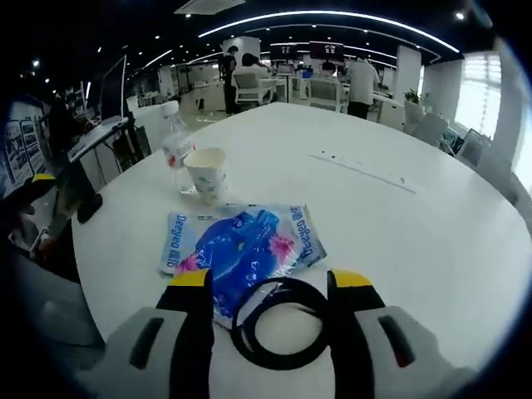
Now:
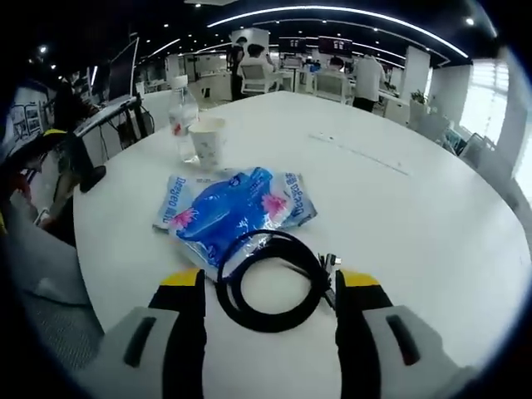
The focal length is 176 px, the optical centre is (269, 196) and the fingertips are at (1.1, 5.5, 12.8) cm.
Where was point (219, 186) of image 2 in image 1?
[221, 225]
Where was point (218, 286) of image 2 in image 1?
[232, 332]
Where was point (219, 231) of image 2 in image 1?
[228, 282]
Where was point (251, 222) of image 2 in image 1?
[260, 266]
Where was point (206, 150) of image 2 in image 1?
[205, 185]
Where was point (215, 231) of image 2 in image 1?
[225, 282]
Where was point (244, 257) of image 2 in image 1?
[257, 304]
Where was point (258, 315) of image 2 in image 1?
[273, 355]
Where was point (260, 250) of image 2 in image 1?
[272, 297]
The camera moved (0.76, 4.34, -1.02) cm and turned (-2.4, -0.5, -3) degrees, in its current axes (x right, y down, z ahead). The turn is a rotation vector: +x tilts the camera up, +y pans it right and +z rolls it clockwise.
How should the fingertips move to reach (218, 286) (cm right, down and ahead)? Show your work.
In image 1: (232, 332)
Lens distortion: too large to triangulate
Depth ≈ 15.4 cm
Right of the camera ≈ -5.1 cm
Down from the camera ≈ 9.0 cm
Offset = (right, down, depth) - fingertips = (-5.1, 9.0, 15.4) - (1.1, 5.5, 12.8) = (-6.2, 3.5, 2.6) cm
Is that point where the fingertips would close? no
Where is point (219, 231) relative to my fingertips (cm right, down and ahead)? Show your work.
In image 1: (228, 282)
Lens distortion: too large to triangulate
Depth ≈ 17.2 cm
Right of the camera ≈ -5.1 cm
Down from the camera ≈ 3.6 cm
Offset = (right, down, depth) - fingertips = (-5.1, 3.6, 17.2) - (1.1, 5.5, 12.8) = (-6.2, -1.9, 4.4) cm
Is that point where the fingertips would close? no
